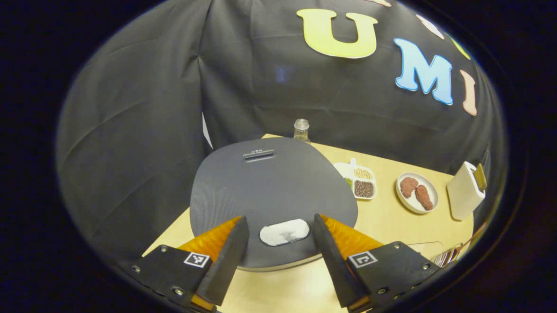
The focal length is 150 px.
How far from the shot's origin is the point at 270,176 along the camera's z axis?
22.8 cm

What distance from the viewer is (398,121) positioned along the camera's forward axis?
501mm

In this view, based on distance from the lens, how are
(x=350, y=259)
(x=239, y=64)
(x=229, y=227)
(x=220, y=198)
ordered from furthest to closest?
1. (x=239, y=64)
2. (x=220, y=198)
3. (x=229, y=227)
4. (x=350, y=259)

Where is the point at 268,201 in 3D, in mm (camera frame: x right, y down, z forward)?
(-14, 69, 193)

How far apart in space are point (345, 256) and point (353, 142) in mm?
673

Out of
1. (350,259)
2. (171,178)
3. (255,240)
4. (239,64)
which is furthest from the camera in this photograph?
(171,178)

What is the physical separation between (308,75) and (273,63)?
0.169 meters

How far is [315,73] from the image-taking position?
20.53 inches

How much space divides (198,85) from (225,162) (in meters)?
0.711

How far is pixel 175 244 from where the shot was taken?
0.880 ft

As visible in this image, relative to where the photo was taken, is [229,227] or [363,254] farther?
[229,227]

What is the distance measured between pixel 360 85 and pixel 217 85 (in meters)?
0.704

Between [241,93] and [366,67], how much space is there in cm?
59.7

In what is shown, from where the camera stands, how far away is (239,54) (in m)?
0.552

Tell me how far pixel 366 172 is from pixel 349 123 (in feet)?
0.837

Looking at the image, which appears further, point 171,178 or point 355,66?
point 171,178

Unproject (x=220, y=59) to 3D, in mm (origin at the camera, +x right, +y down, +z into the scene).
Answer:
(-305, -568, 585)

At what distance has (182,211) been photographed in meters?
0.745

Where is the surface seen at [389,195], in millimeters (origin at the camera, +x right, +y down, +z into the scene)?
(388, 158, 409)

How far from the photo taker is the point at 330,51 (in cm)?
43.6

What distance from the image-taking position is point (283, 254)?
0.134m

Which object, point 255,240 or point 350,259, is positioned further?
point 255,240

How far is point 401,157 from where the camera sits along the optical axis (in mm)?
588
